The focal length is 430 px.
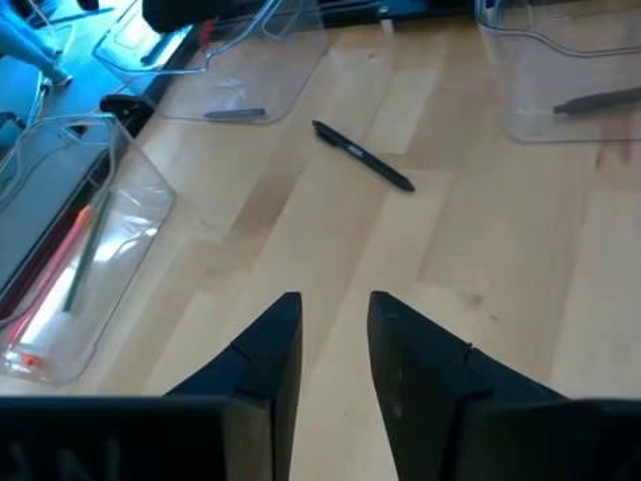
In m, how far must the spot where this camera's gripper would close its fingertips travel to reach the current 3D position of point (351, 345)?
0.205

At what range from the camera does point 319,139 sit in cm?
43.6

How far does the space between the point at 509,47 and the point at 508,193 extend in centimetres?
16.7

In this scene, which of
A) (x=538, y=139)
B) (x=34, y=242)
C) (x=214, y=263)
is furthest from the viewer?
(x=34, y=242)

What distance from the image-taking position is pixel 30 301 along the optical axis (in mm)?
469

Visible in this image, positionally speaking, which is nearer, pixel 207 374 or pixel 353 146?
pixel 207 374

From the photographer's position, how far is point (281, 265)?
0.368m

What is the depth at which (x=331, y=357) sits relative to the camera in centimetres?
30.7

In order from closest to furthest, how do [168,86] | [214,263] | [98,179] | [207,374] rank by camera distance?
[207,374] < [214,263] < [98,179] < [168,86]

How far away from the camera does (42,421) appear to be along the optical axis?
34 mm

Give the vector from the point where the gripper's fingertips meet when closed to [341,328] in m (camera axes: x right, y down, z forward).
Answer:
(0.011, 0.044, 0.207)

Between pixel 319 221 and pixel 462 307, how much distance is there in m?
0.143

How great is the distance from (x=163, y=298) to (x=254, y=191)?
0.135 metres

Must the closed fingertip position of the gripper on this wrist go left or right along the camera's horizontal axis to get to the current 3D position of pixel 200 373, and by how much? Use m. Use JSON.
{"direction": "left", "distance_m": 0.022}

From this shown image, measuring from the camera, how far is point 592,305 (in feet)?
0.876

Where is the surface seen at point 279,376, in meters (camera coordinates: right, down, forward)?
(-0.007, 0.022, 0.069)

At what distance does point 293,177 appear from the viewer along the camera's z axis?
0.421 metres

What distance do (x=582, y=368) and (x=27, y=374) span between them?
0.469 meters

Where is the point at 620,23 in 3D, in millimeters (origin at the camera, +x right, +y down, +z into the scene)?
(250, -182, 376)

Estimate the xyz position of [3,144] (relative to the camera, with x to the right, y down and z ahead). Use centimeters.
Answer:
(-231.4, -69.8, 300.1)

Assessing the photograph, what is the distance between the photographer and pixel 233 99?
0.532m

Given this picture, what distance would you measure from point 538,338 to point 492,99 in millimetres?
215

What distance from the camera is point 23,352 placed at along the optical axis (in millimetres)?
427

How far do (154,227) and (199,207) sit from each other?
0.057m

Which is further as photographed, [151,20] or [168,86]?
[168,86]

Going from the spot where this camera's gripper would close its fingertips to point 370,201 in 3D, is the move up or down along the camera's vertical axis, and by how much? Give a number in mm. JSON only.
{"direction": "up", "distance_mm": 54}
